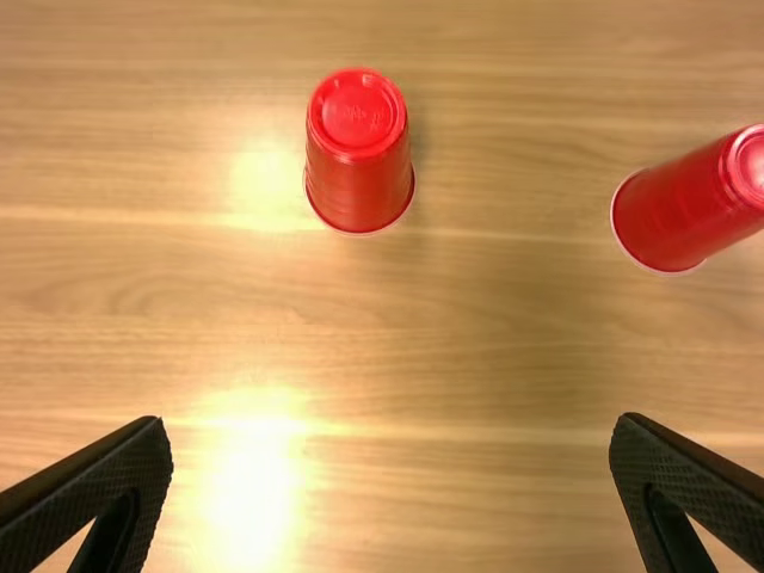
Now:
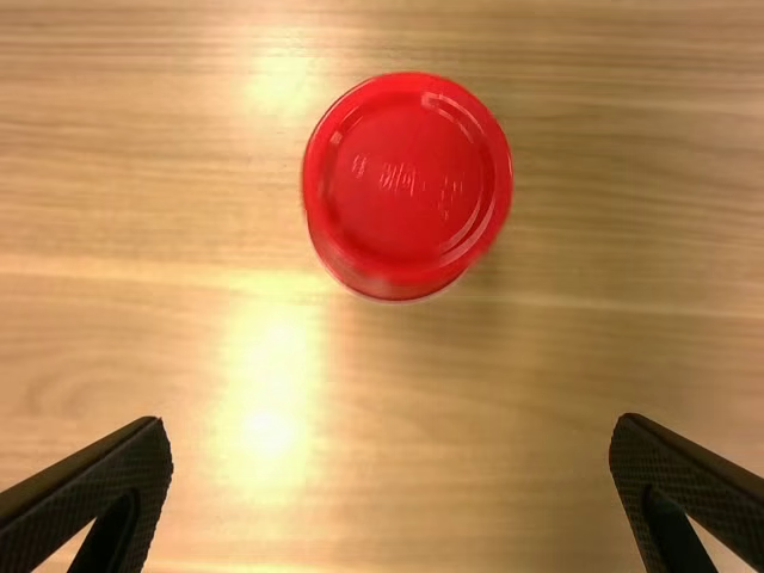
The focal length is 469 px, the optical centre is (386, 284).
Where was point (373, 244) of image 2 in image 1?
[341, 141]
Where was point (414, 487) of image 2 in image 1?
[375, 359]
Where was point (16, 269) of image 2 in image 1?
[114, 219]
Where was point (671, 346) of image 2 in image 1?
[536, 260]
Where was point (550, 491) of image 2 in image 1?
[468, 359]
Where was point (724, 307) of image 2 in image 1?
[565, 235]
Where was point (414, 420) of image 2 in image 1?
[374, 312]
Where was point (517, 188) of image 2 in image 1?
[430, 166]
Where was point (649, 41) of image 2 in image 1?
[500, 87]
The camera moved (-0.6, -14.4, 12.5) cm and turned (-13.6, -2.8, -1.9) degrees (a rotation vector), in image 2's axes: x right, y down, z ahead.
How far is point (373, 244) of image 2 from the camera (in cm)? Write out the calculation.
In image 1: (341, 141)
Lens distortion: small
Corrected for the turn = (341, 141) rotated by (13.6, 2.8, 1.9) degrees = (368, 7)
Disparity in y = 7 - 244 = -237 px
Pixels from centre = 7 - 284 = -277 px
Depth = (focal length * move down - pixels from centre * move ahead) / disparity = (469 * (-14.4) - (-277) * 12.5) / (-237) = (-6753.6 - (-3462.5)) / (-237) = -3291.1 / (-237) = 13.9 cm
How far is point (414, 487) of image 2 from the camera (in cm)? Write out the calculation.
In image 1: (375, 359)
Lens distortion: small
Corrected for the turn = (375, 359) rotated by (13.6, 2.8, 1.9) degrees = (397, 247)
Disparity in y = 247 - 487 = -240 px
Pixels from centre = 247 - 284 = -37 px
Depth = (focal length * move down - pixels from centre * move ahead) / disparity = (469 * (-14.4) - (-37) * 12.5) / (-240) = (-6753.6 - (-462.5)) / (-240) = -6291.1 / (-240) = 26.2 cm
